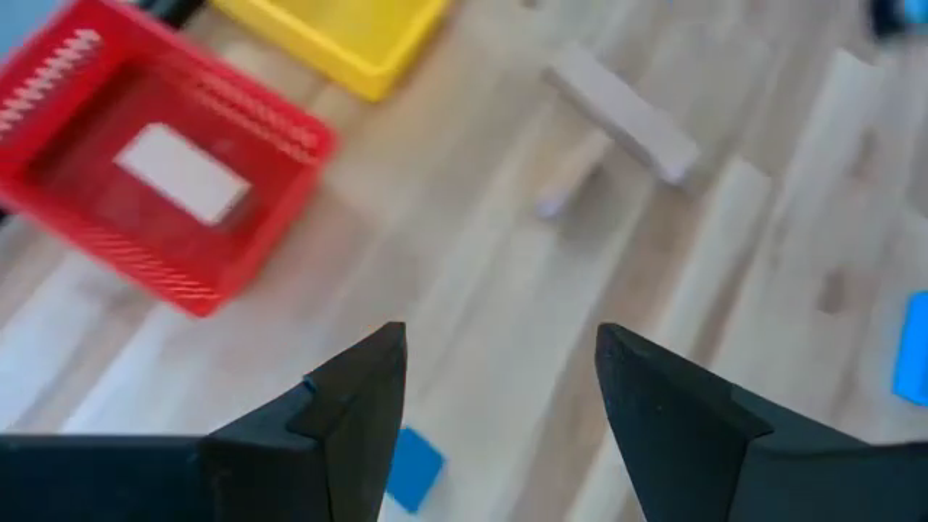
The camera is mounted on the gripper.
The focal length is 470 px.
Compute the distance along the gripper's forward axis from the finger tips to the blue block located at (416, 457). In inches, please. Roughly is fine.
4 in
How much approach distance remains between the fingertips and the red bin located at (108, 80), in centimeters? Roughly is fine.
19 cm
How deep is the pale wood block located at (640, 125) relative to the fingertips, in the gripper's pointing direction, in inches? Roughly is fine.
9 in
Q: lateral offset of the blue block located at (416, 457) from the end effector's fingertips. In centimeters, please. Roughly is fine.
4 cm left
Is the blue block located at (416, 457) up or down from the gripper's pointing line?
Down
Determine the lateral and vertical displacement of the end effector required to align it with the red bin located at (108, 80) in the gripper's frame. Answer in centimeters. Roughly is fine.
22 cm left; 6 cm up
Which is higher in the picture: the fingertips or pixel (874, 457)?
The fingertips
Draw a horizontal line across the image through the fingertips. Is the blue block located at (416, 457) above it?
No
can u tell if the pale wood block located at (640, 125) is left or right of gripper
Right
